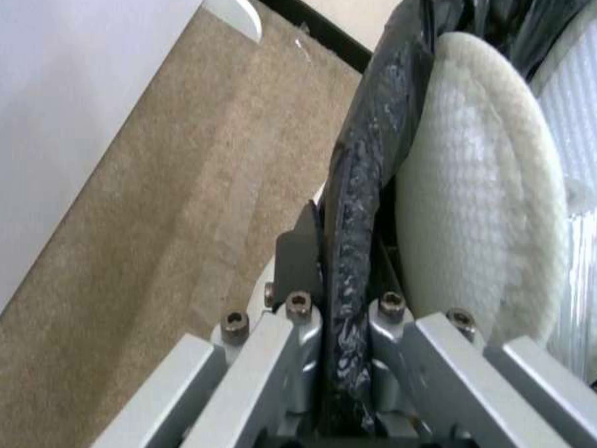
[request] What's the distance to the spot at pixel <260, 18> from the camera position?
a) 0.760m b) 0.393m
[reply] a
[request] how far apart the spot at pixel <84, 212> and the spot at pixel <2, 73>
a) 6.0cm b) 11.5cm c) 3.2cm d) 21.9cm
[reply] d
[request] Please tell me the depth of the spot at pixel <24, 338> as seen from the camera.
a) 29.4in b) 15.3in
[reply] b
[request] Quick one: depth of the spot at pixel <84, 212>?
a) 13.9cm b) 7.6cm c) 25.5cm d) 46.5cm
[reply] d
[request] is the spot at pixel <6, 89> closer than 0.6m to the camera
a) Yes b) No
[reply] a
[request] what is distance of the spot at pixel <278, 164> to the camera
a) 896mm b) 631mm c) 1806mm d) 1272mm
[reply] b
